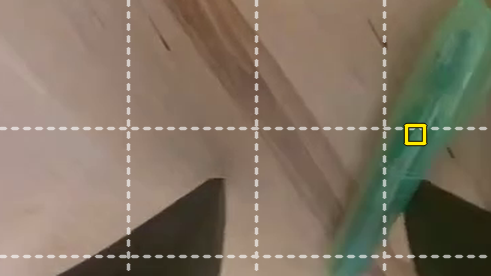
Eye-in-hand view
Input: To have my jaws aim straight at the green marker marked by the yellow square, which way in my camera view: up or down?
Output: Up.
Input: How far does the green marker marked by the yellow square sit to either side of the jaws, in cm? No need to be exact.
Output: 2 cm right.
